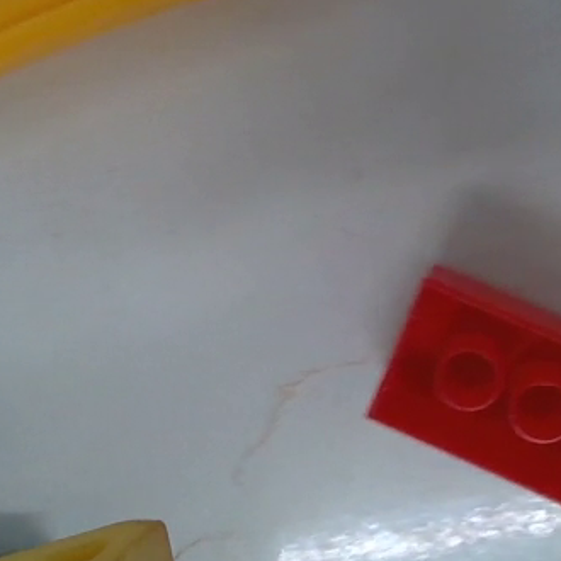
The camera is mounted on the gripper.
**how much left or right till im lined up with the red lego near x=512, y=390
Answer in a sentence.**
The side-to-side move that centers the gripper on the red lego near x=512, y=390 is 1 inch to the right.

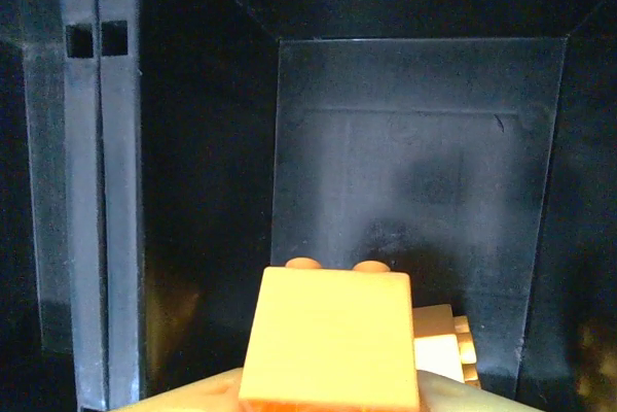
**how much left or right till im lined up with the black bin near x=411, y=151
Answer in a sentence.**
The side-to-side move that centers the gripper on the black bin near x=411, y=151 is 1 inch to the right.

